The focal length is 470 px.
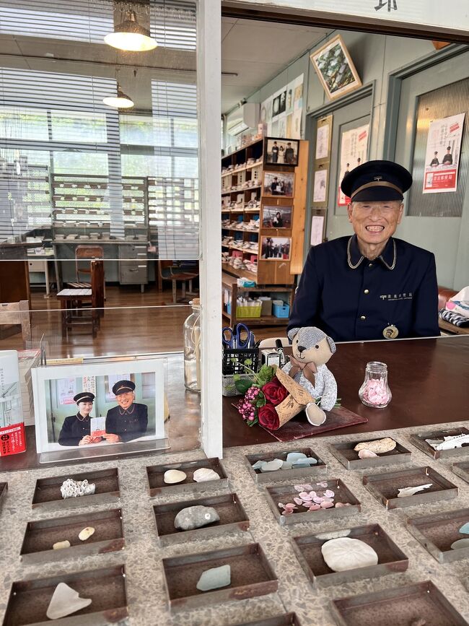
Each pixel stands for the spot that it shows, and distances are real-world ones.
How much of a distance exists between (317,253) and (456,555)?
1.61 m

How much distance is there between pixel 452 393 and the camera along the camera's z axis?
1.34 meters

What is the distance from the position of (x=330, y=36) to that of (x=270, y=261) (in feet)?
8.10

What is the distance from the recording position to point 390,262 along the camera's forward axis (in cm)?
206

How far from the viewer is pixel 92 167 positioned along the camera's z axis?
0.89m

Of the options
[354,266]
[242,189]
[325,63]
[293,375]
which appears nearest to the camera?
[293,375]

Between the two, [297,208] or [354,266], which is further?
[297,208]

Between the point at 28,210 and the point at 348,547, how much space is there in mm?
792

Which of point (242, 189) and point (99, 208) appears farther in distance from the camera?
point (242, 189)

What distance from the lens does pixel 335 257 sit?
2.12 m

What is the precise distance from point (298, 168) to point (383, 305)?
11.5 ft

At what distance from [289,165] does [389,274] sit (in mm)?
3433

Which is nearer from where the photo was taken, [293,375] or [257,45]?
[293,375]

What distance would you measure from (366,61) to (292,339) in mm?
4072

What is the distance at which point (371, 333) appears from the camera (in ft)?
6.79

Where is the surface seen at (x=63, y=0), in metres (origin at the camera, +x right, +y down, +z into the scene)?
(-0.30, -0.56, 0.83)

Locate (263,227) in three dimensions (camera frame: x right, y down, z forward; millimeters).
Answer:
(327, -962, 5246)

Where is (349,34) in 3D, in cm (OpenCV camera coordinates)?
(113, -273, 459)

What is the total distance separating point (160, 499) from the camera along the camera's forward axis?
0.81 metres

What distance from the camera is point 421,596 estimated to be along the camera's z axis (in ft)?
2.03

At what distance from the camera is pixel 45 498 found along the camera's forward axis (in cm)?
81

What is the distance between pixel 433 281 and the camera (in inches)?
82.6

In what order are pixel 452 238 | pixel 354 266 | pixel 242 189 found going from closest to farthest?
pixel 354 266 → pixel 452 238 → pixel 242 189
